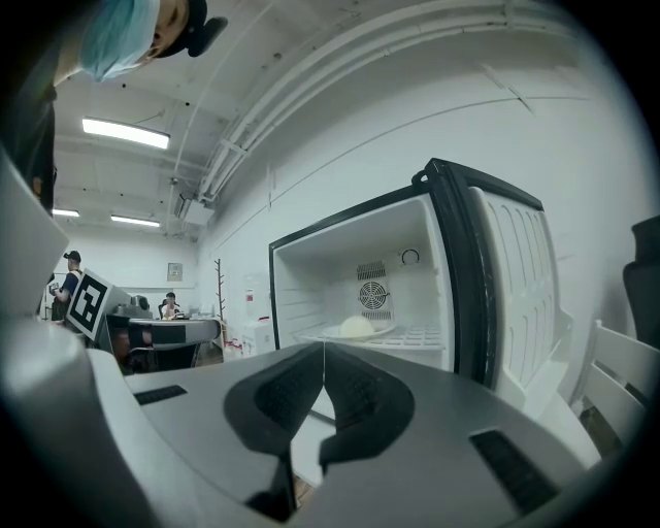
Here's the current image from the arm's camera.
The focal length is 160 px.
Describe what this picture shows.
A fisheye view from behind a black two-fingered gripper shows an open fridge with a pale rounded item on a plate inside, in a white room with a masked person close by and other people in the background.
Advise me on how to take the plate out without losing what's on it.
Grip the plate firmly by its rim and keep it level as you slide it out, so the rounded item on it doesn't roll off.
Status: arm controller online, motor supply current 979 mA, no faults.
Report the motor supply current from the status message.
The motor supply current is 979 mA.
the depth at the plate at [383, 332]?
Approximately 0.32 m
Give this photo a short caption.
Gripper facing an open appliance
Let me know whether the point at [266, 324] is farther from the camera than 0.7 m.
Yes
